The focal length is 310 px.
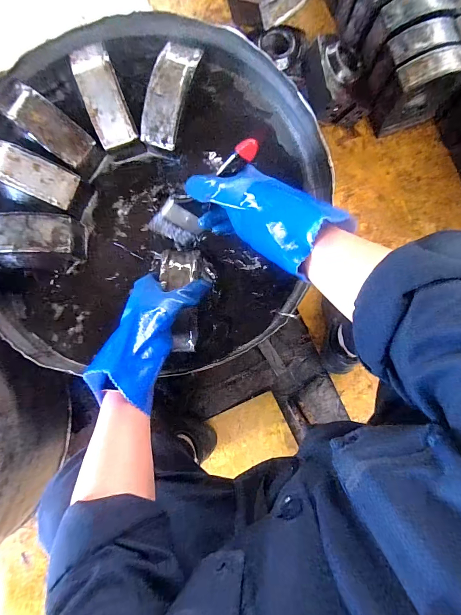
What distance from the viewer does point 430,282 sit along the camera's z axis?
0.792 ft

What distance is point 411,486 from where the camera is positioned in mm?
197

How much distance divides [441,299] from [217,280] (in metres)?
0.343

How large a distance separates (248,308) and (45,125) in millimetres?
413

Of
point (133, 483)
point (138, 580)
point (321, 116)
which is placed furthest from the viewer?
point (321, 116)

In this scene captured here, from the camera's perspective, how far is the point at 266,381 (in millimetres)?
802

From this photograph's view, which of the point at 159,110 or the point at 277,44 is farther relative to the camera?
the point at 277,44

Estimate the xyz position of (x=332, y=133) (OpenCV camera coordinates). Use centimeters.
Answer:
(27.3, -46.3, 83.0)

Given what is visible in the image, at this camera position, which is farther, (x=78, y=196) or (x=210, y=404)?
(x=210, y=404)

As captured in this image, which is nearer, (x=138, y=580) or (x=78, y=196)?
(x=138, y=580)

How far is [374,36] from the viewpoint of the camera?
0.732 meters

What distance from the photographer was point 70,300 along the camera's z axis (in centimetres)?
52.1

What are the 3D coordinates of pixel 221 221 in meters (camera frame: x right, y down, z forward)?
(-0.013, -0.125, 0.449)

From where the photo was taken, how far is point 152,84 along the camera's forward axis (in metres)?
0.467

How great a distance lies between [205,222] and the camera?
445mm

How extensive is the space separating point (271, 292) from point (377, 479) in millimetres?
343

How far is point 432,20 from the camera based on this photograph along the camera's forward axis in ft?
2.249

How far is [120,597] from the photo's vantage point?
9.86 inches

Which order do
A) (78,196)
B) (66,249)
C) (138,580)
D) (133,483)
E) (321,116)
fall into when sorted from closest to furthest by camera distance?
(138,580), (133,483), (66,249), (78,196), (321,116)

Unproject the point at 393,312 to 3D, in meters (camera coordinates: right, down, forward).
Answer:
(0.132, 0.004, 0.252)

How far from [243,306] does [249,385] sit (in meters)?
0.347

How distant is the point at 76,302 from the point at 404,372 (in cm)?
48.7

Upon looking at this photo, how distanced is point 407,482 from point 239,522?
0.266 meters
